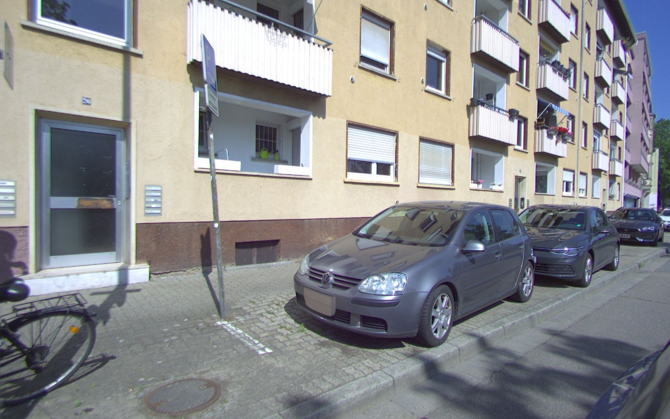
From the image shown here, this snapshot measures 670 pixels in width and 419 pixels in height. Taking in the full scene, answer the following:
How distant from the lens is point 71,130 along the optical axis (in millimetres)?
5364

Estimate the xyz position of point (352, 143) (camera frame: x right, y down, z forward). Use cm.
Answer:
(42, -157, 890)

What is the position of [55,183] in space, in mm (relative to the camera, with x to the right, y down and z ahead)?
(-5031, -459, 6497)

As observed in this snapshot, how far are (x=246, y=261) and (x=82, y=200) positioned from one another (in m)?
2.95

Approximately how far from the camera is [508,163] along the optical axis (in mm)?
14335

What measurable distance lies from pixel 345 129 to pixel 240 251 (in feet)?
12.1

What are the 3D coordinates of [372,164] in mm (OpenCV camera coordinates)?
(981, -1130, 9471)

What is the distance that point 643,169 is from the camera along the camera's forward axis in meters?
43.1

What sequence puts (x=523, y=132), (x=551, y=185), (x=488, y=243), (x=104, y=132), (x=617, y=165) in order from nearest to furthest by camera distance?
(x=488, y=243) → (x=104, y=132) → (x=523, y=132) → (x=551, y=185) → (x=617, y=165)

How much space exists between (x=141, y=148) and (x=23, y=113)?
146 cm

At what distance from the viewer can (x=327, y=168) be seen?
27.3 ft

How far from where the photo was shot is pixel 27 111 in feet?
15.9

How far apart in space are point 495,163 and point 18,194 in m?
14.8

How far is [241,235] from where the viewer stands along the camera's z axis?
6.96m

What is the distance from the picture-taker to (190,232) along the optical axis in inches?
249

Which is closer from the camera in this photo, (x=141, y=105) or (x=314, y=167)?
(x=141, y=105)

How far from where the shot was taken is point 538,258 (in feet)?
21.4

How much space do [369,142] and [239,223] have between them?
13.4 feet

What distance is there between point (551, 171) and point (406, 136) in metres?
11.9

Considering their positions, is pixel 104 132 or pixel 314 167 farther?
pixel 314 167

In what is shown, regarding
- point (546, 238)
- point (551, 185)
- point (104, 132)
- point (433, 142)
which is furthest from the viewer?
point (551, 185)

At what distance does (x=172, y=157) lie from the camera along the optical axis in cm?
608

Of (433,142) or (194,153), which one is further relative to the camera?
(433,142)
